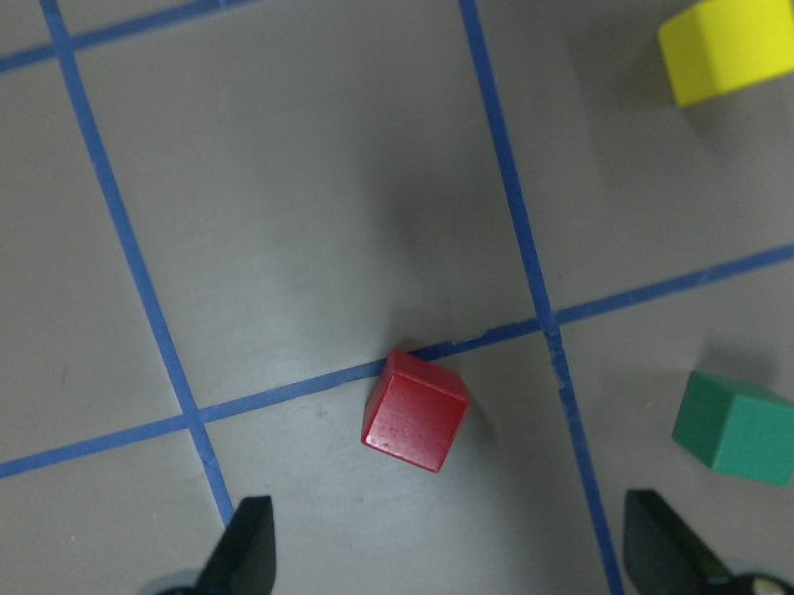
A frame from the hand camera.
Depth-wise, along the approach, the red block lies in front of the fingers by 158 mm.
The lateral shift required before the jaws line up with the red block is 3 mm left.
